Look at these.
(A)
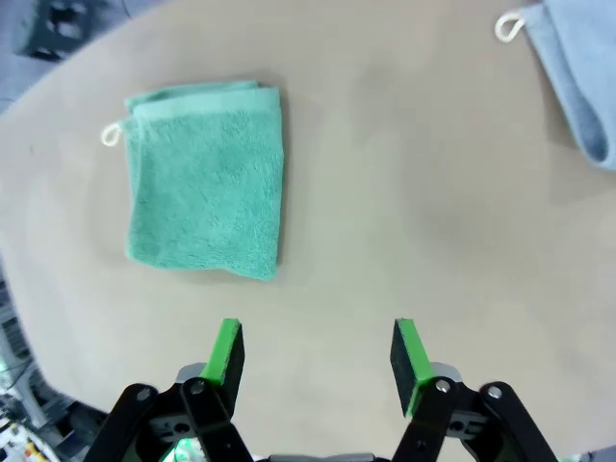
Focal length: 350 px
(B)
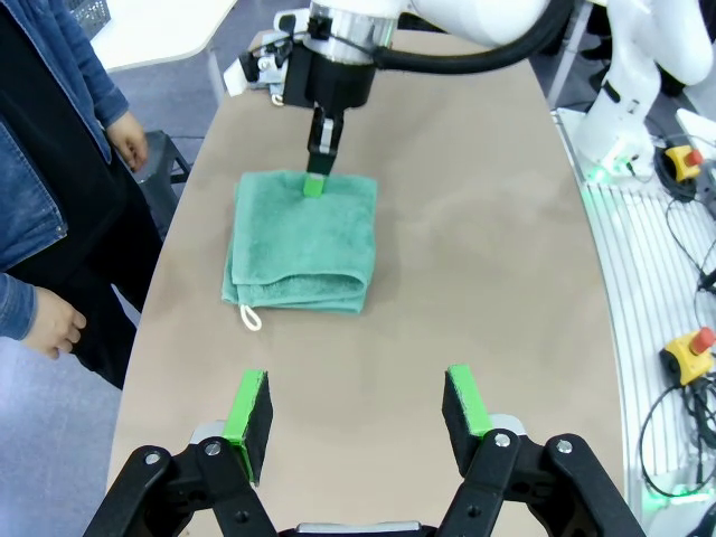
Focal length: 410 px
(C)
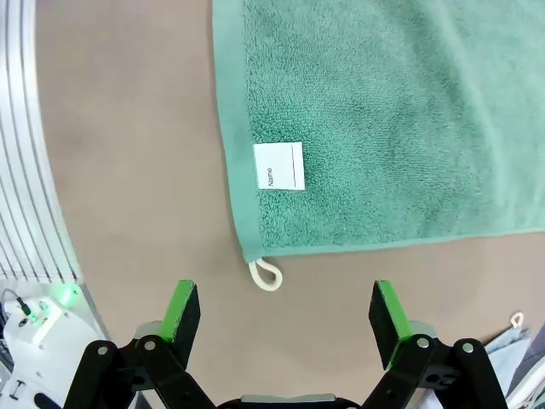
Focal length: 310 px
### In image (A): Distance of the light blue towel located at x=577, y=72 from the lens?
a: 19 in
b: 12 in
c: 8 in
c: 8 in

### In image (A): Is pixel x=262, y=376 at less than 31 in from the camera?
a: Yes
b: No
a: Yes

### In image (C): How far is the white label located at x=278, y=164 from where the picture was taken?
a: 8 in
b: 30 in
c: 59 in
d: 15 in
a: 8 in

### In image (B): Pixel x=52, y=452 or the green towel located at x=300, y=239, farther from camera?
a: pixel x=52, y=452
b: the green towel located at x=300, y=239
a: pixel x=52, y=452

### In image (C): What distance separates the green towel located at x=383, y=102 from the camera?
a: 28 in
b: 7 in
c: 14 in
b: 7 in

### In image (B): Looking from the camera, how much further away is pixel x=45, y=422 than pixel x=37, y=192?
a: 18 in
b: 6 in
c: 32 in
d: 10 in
c: 32 in

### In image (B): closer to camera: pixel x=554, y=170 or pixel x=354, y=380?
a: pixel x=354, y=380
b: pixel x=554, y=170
a: pixel x=354, y=380

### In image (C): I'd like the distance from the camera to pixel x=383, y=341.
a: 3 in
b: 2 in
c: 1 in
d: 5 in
d: 5 in

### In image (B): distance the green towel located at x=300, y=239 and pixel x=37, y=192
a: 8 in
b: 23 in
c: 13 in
c: 13 in

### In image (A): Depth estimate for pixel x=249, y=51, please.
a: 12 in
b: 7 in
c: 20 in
a: 12 in

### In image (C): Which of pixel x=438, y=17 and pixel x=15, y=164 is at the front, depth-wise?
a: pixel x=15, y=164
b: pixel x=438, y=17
b: pixel x=438, y=17

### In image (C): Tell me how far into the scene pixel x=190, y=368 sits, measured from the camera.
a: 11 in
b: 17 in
a: 11 in

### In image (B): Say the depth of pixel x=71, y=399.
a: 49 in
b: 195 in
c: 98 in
a: 49 in

